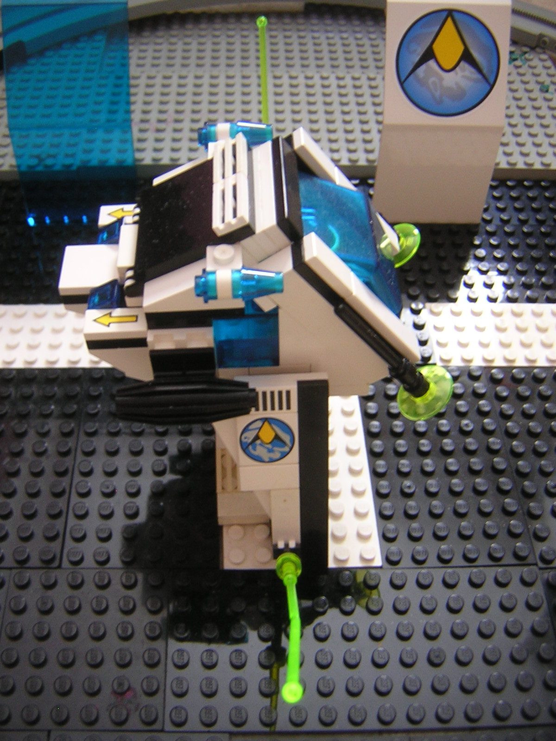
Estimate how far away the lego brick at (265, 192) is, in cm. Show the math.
Opposite edges: (261, 144), (266, 229)
Physical size ≈ 2.1 cm
Apparent size = √((266 - 261)² + (229 - 144)²) = 85 px
Focal length ≈ 770 px
Depth = focal length × physical size / apparent size = 770 × 2.1 / 85 = 19.0 cm
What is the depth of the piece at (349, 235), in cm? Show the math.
Opposite edges: (300, 171), (398, 317)
Physical size ≈ 4.6 cm
Apparent size = √((398 - 300)² + (317 - 171)²) = 176 px
Depth = focal length × physical size / apparent size = 770 × 4.6 / 176 = 20.1 cm
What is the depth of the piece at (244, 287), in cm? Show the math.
Opposite edges: (194, 286), (283, 283)
Physical size ≈ 2.0 cm
Apparent size = √((283 - 194)² + (286 - 283)²) = 89 px
Depth = focal length × physical size / apparent size = 770 × 2.0 / 89 = 17.3 cm
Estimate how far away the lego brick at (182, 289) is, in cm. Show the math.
Opposite edges: (143, 308), (243, 302)
Physical size ≈ 2.4 cm
Apparent size = √((243 - 143)² + (308 - 302)²) = 100 px
Depth = focal length × physical size / apparent size = 770 × 2.4 / 100 = 18.5 cm
